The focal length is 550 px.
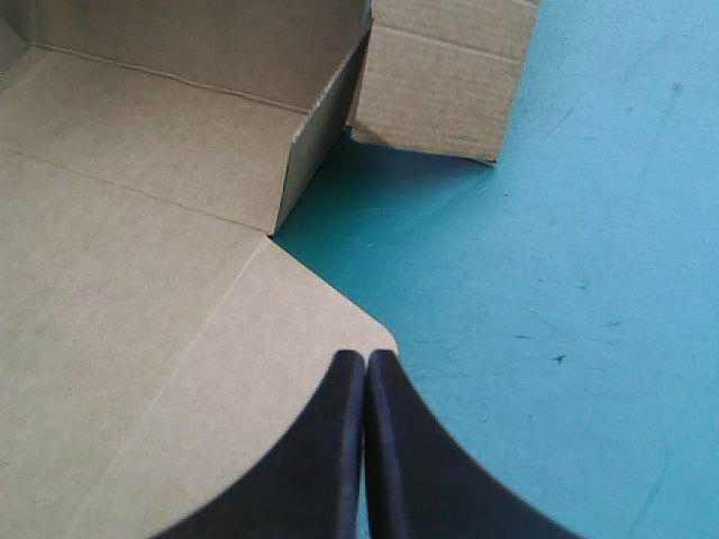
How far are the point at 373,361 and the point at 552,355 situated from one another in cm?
18.0

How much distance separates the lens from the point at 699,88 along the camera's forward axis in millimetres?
360

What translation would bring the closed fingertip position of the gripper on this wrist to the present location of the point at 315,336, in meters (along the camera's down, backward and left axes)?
(0.014, -0.155, 0.023)

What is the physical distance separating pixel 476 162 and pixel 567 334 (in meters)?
0.120

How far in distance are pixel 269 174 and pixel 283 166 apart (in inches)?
0.42

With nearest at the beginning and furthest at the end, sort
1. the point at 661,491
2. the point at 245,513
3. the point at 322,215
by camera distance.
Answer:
the point at 245,513 → the point at 661,491 → the point at 322,215

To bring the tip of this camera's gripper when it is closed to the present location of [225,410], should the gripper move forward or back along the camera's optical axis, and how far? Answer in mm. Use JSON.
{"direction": "forward", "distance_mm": 137}

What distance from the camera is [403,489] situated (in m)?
0.070

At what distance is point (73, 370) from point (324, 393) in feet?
0.741

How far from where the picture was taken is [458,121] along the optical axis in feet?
0.986

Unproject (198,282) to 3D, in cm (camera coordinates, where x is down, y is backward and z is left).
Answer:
(2.1, -30.0, 8.6)

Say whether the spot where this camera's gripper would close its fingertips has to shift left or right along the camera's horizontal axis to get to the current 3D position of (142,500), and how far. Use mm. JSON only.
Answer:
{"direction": "left", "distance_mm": 93}

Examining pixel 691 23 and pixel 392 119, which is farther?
pixel 691 23

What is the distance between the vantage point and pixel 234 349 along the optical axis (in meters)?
0.276

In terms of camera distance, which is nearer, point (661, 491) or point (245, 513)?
point (245, 513)

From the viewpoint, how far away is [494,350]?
26.8 centimetres

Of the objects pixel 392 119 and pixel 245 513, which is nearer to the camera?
pixel 245 513

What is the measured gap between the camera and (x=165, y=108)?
385mm

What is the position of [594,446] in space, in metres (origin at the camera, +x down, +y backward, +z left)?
(0.087, -0.240, -0.101)

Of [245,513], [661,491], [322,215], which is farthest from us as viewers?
[322,215]

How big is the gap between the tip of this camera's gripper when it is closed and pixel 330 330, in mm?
158

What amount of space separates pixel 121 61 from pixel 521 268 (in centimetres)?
32.7

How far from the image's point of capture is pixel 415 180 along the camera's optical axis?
33.5 centimetres

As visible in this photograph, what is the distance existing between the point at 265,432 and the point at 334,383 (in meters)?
0.167

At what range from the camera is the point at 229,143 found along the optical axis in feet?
1.180

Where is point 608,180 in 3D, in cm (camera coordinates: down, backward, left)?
(-3.7, -32.3, -14.5)

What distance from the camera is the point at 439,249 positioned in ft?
0.997
